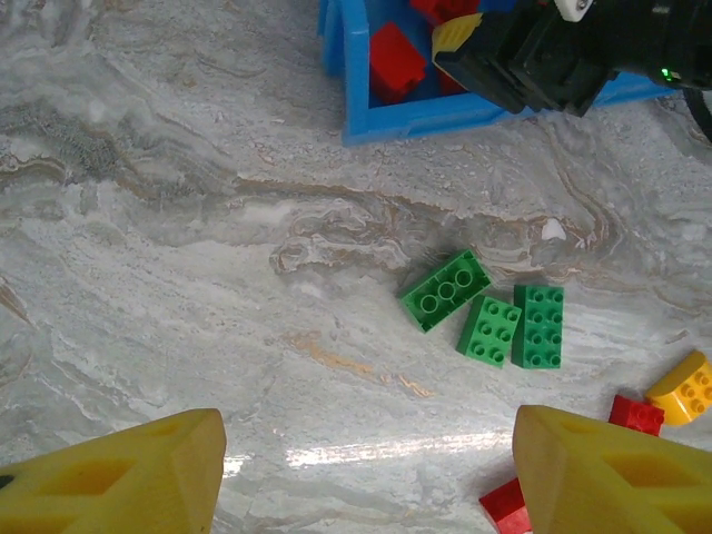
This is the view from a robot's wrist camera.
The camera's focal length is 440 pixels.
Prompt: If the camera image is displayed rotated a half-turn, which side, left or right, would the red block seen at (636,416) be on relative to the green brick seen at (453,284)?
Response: left

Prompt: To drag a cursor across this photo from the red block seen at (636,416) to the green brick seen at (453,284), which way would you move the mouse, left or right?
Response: left

